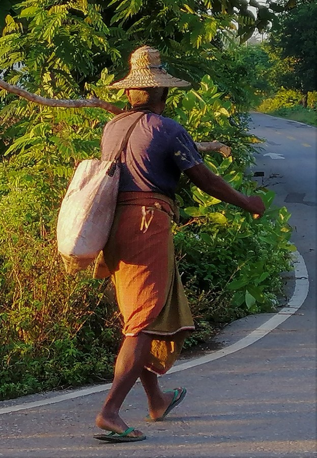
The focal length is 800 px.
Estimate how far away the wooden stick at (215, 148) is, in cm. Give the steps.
Edges: (195, 143), (230, 151)
Physical span ~ 23.2 cm
Span in pixels = sqrt((230 - 195)**2 + (151 - 143)**2) = 36 px
Depth = focal length * physical span / span in pixels = 800 * 23.2 / 36 = 515.6 cm
